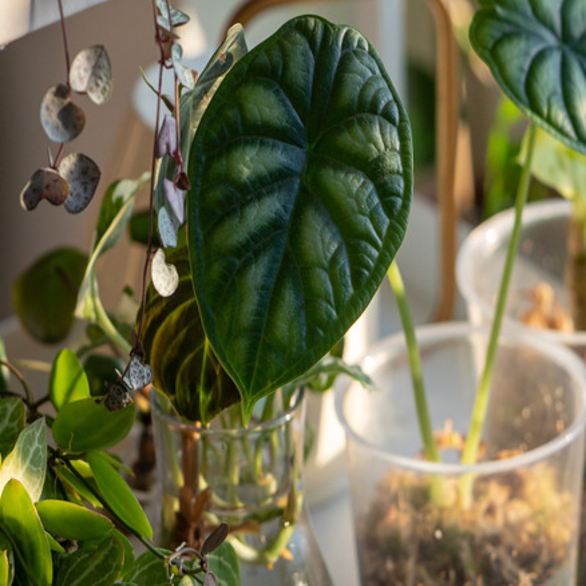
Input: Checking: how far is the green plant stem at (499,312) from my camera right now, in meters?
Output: ~0.628 m
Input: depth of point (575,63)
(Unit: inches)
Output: ~22.1 in
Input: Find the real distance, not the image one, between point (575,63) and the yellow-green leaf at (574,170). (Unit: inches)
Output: ~5.7 in
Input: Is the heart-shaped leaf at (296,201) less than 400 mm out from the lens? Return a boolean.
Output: false
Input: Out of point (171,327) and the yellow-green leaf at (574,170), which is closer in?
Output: point (171,327)
